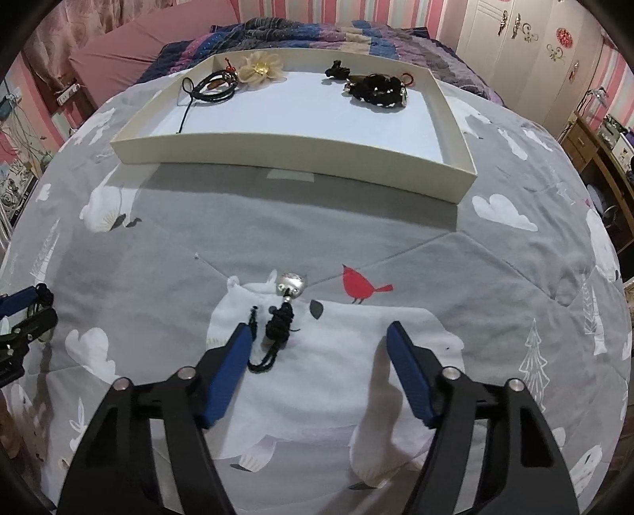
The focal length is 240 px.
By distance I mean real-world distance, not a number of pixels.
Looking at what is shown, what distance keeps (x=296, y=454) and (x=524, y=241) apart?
0.749ft

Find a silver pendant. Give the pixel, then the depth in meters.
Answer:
(292, 283), 0.136 meters

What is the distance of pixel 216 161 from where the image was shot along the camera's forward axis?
17.4 cm

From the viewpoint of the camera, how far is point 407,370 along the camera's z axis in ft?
0.288

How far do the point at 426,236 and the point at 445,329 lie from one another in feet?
0.206

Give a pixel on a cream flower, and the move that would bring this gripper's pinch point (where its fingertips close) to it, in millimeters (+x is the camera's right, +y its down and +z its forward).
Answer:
(261,67), offset (-73, -283, 104)

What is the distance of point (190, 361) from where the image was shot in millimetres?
114

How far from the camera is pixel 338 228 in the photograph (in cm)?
15.3

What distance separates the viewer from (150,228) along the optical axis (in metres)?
0.152

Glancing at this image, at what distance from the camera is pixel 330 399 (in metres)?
0.109

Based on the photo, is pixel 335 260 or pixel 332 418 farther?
pixel 335 260

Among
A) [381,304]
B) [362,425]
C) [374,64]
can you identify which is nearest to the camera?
[362,425]

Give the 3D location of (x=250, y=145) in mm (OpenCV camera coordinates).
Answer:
(-47, -81, 154)

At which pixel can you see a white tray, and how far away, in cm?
[300,152], 15.4 cm

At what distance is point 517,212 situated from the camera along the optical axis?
168 millimetres

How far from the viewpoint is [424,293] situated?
0.442ft

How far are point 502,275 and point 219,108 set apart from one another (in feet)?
1.043

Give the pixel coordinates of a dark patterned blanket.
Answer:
[300,35]

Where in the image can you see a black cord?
(277,329)

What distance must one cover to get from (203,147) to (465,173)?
0.632 ft

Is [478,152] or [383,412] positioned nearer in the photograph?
[383,412]

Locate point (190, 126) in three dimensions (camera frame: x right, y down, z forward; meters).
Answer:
(-0.137, -0.144, 0.209)
